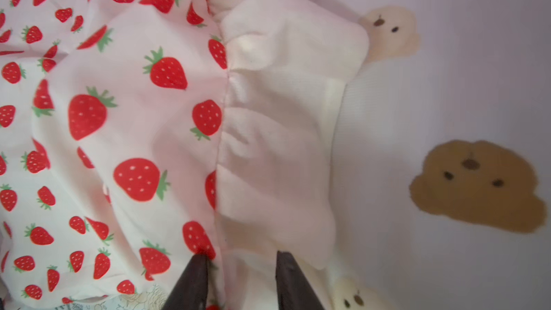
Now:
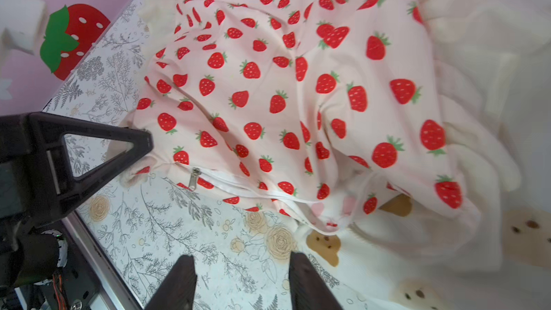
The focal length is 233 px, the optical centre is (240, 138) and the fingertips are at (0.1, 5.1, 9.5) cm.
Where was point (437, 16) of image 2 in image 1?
[242, 32]
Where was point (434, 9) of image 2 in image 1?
[240, 23]
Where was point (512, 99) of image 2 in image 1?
[338, 135]
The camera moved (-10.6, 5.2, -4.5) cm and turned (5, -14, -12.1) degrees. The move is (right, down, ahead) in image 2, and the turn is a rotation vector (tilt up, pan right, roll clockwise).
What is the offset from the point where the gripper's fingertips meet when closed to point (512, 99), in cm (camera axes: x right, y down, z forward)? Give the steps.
Match in image 1: (338, 135)
Lens distortion: small
Corrected for the turn = (338, 135) rotated by (-5, 14, 12.1) degrees = (411, 187)
Shift in x = 411 - 512 = -101 px
Pixels from centre = 411 - 240 = 171 px
Depth = (focal length * move right - pixels from centre * move ahead) / shift = (233 * (-10.6) - 171 * (-4.5)) / (-101) = (-2469.8 - (-769.5)) / (-101) = -1700.3 / (-101) = 16.8 cm
Right of the camera ≈ 19.8 cm
Down from the camera ≈ -2.6 cm
From the fingertips = (right, down, depth) - fingertips = (19.8, -2.6, 16.8) - (0.1, 5.1, 9.5) = (19.7, -7.7, 7.3) cm
Between the fingers? no
